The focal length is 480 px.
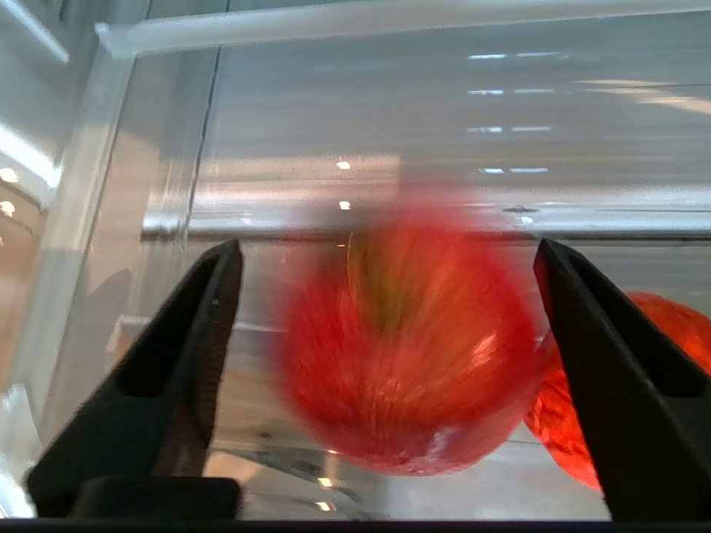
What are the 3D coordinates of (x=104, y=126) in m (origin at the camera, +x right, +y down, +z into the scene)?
(-0.131, -0.073, 0.249)

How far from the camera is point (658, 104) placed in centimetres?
27.1

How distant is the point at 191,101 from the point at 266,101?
0.045 m

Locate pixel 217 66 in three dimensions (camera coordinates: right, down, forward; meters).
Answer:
(-0.084, -0.121, 0.291)

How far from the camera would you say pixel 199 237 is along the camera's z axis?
0.344 metres

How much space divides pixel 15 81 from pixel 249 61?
123 millimetres

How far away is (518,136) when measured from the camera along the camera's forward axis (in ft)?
0.921

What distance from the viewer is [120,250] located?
349 millimetres

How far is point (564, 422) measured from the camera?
17.6cm

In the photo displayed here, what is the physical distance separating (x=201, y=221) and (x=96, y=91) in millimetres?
103

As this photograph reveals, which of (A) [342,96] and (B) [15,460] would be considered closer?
(B) [15,460]

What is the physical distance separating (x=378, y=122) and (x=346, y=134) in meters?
0.021

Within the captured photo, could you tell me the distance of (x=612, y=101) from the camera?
274 mm

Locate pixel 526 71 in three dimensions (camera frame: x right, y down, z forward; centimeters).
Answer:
(9.8, -11.2, 27.7)

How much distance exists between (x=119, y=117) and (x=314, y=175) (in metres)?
0.111

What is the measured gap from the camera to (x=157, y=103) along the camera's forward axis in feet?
0.935

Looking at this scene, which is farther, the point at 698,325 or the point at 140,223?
the point at 140,223

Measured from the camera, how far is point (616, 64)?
0.896ft

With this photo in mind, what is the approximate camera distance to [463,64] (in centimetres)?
28.0

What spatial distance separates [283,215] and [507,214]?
5.61 inches
